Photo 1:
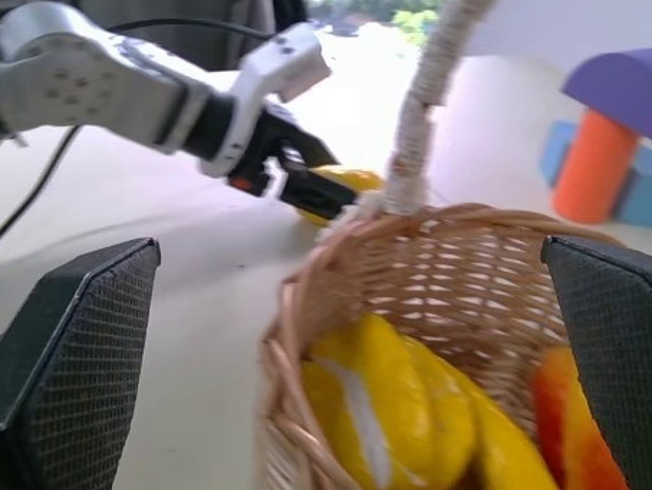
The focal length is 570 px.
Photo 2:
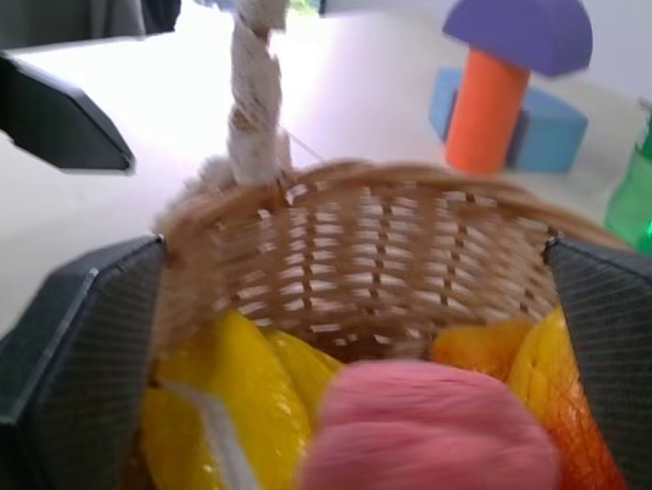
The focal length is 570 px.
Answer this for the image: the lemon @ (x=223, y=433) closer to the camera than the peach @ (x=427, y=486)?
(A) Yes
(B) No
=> B
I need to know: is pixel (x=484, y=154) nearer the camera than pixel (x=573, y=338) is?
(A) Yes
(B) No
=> B
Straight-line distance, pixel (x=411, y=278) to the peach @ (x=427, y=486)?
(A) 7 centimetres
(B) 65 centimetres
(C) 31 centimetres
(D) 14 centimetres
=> D
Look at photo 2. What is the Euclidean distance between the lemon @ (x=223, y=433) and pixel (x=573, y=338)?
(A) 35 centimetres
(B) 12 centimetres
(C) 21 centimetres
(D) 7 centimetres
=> B
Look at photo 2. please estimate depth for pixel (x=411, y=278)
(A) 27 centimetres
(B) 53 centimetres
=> A
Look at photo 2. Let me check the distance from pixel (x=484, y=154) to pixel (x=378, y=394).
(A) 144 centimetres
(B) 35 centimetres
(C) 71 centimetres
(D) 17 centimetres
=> B
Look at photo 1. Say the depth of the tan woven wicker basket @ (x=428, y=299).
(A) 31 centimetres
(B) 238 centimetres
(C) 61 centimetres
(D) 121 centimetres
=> A
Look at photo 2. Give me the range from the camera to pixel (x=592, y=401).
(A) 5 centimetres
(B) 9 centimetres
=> B
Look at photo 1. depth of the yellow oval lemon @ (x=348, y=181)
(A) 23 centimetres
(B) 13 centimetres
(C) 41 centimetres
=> C
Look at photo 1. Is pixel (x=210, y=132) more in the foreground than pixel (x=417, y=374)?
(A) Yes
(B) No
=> B
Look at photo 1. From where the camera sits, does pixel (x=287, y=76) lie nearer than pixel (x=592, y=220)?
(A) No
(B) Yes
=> B
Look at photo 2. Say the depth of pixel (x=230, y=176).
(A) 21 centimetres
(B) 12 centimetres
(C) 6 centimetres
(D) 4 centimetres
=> A
